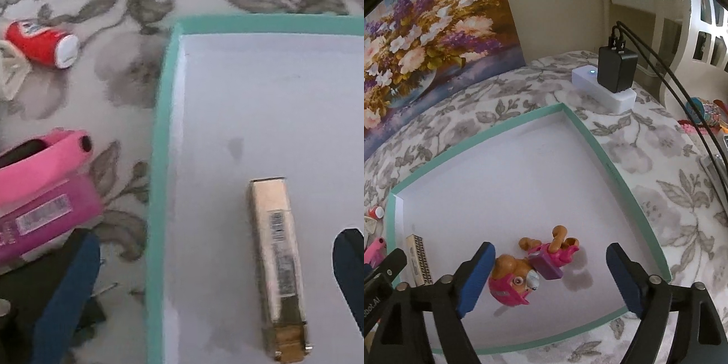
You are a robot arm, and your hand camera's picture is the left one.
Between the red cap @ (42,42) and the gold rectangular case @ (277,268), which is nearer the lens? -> That would be the gold rectangular case.
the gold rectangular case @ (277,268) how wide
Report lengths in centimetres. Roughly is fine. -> Just about 2 cm.
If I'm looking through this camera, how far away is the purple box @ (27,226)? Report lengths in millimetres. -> About 142 mm.
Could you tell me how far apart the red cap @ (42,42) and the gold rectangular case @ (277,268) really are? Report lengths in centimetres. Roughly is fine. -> I'd say 18 cm.
